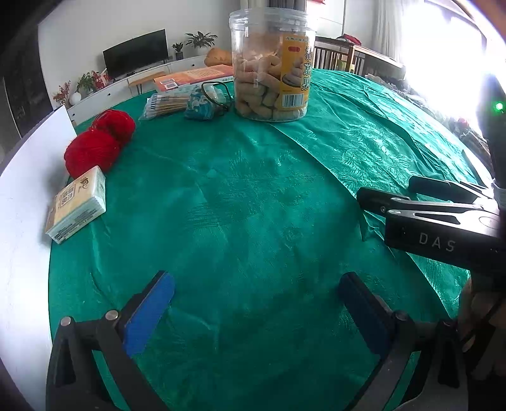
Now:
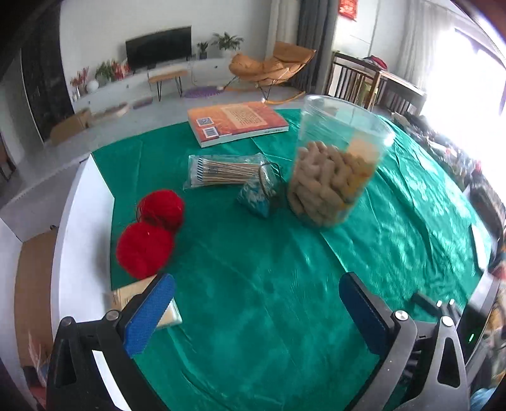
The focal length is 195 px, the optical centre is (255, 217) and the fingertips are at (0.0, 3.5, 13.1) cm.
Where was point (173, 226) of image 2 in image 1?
[120, 136]
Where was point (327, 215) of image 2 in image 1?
[273, 106]
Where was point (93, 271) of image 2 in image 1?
[44, 189]
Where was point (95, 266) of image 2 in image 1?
[47, 185]
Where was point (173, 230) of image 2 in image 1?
[119, 140]
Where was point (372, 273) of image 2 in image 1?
[344, 155]
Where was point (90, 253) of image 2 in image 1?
[45, 175]
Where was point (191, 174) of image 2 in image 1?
[146, 108]
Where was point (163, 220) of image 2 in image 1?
[110, 128]
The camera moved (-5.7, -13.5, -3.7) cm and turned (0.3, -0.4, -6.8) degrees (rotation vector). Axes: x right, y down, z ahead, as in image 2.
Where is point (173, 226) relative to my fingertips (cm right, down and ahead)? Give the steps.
Match in image 1: (120, 136)
Lens distortion: too large to triangulate
Estimated depth ≈ 22.3 cm
Right of the camera ≈ -10.0 cm
Down from the camera ≈ 1.1 cm
From the fingertips = (right, down, depth) - fingertips = (-10.0, 1.1, 22.3) - (0.0, 3.5, 13.1) = (-10.0, -2.4, 9.2) cm
Is that point where the fingertips would close? no
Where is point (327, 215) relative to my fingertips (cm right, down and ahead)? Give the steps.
Match in image 1: (273, 106)
Lens distortion: too large to triangulate
Estimated depth ≈ 25.5 cm
Right of the camera ≈ 9.8 cm
Down from the camera ≈ -0.2 cm
From the fingertips = (right, down, depth) - fingertips = (9.8, -0.2, 25.5) - (0.0, 3.5, 13.1) = (9.8, -3.7, 12.4) cm
Is that point where the fingertips would close? no
